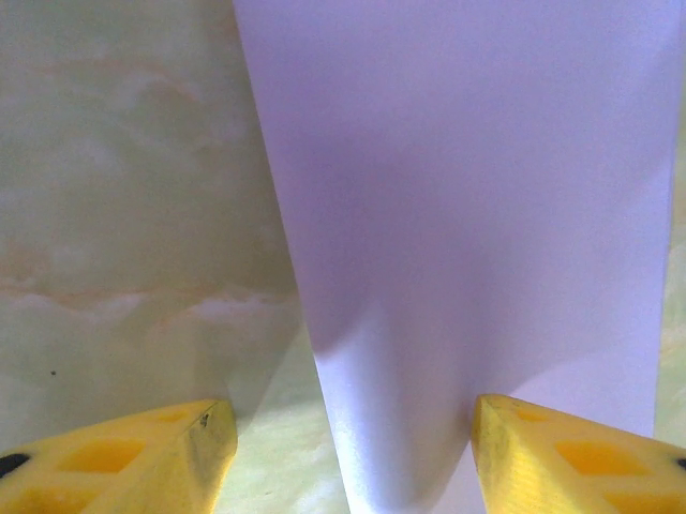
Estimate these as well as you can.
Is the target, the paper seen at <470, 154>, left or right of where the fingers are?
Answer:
right
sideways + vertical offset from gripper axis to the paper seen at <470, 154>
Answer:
right 0.024 m; up 0.049 m
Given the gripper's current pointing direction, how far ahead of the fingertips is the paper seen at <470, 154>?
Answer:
0.016 m
